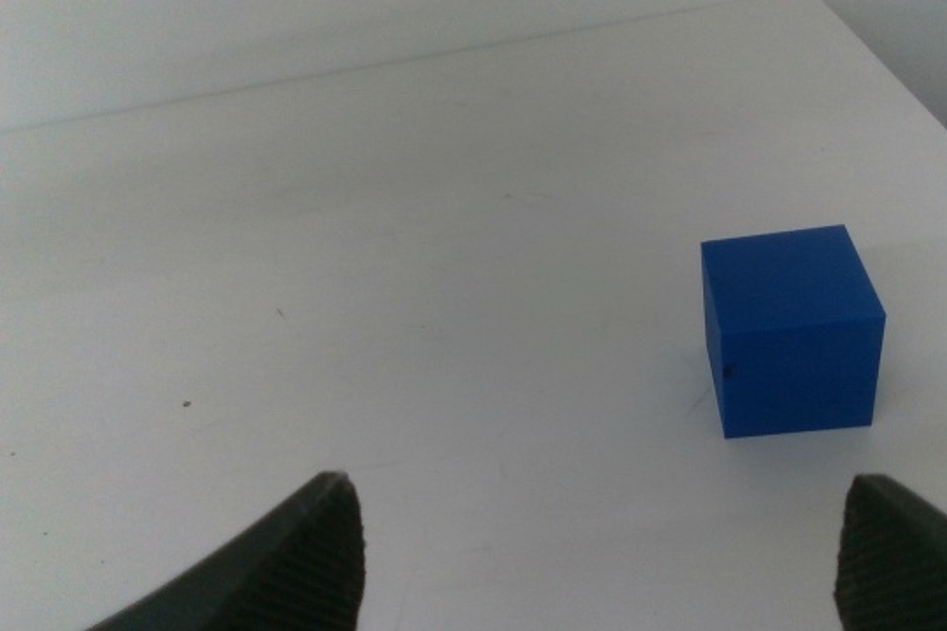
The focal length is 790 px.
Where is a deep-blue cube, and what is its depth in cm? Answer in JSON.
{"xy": [793, 304], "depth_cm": 25.2}
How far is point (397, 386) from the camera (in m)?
0.328
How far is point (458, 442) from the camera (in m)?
0.298
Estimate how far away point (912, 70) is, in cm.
65.2
